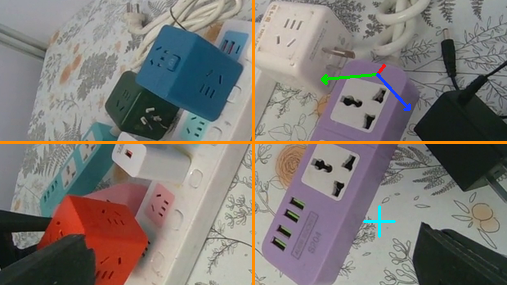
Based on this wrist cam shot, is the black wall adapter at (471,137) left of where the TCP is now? No.
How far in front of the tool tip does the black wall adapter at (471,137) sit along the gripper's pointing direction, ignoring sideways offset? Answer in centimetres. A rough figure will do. 10
